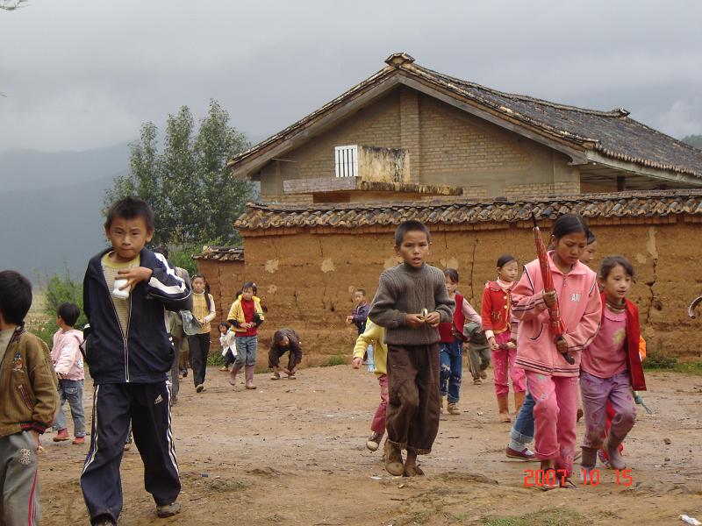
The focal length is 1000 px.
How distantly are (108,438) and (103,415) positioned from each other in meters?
0.13

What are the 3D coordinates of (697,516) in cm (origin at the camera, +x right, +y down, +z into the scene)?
(180, 132, 520)

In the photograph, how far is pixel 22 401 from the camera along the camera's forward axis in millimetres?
5359

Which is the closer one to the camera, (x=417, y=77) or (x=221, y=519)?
(x=221, y=519)

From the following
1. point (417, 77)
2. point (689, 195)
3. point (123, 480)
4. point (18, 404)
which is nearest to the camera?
point (18, 404)

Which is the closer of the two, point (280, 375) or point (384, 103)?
point (280, 375)

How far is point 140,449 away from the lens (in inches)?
237

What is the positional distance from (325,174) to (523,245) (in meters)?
10.2

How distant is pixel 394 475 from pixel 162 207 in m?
35.1

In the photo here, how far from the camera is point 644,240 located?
48.8 feet

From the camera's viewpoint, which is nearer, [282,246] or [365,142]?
[282,246]

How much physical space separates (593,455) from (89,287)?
12.3 feet

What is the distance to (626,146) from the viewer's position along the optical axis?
25641mm

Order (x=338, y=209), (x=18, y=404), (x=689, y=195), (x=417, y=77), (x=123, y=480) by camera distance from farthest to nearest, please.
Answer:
(x=417, y=77) → (x=338, y=209) → (x=689, y=195) → (x=123, y=480) → (x=18, y=404)

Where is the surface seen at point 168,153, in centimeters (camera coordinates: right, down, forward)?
(-776, -463, 4247)

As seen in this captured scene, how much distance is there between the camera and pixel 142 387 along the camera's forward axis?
5.85 m

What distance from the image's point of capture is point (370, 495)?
20.5 ft

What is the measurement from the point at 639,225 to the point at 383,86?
986 cm

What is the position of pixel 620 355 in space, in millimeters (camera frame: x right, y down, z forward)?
(1909, 655, 7082)

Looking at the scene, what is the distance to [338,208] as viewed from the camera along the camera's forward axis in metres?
17.3

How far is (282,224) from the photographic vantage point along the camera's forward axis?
17.3 m

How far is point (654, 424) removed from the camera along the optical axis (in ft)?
33.9

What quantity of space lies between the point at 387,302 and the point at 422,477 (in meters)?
1.22
